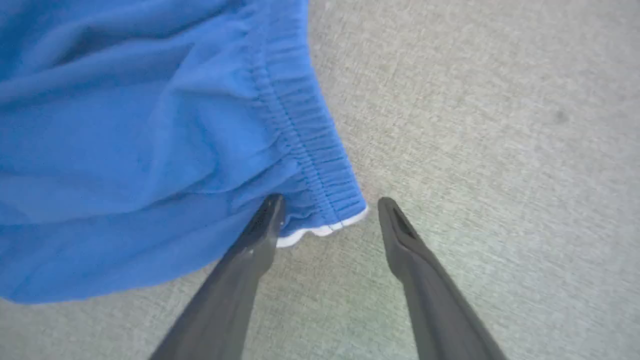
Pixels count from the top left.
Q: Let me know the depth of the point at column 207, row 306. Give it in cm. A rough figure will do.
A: 6 cm
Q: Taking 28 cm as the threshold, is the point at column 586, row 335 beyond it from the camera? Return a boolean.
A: false
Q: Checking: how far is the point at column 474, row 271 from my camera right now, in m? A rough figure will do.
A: 0.11 m
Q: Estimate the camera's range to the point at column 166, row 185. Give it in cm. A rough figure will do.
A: 10 cm
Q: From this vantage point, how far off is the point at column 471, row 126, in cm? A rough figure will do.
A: 11 cm
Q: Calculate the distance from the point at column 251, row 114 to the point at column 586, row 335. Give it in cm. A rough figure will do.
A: 18 cm
